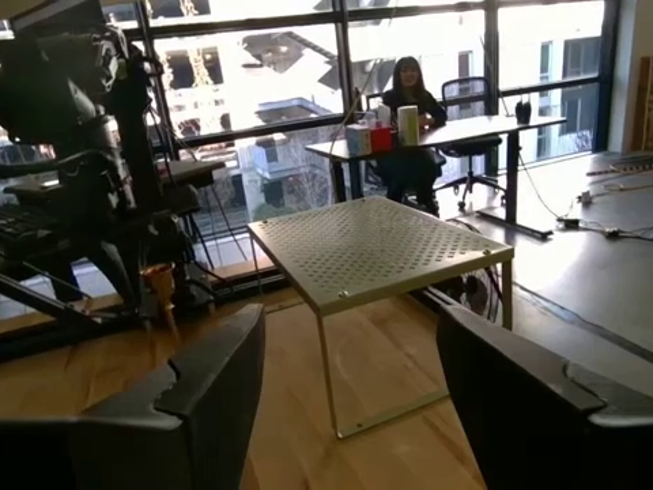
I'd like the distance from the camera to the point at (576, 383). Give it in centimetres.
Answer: I'd estimate 6.8 cm.
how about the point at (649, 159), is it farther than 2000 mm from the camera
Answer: Yes
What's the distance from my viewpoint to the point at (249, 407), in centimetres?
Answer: I'd estimate 8.8 cm.
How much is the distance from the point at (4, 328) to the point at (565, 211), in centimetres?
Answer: 376.3 cm
